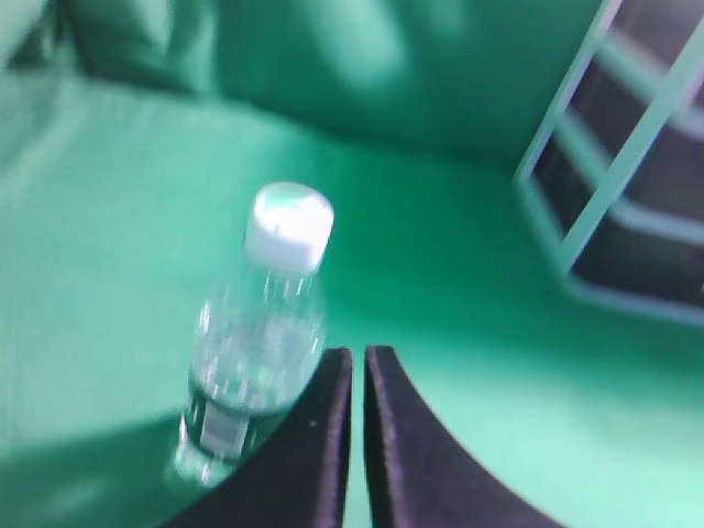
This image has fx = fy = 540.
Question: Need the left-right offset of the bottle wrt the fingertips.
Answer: Left 1.7 inches

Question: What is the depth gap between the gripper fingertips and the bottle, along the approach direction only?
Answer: Around 4.1 inches

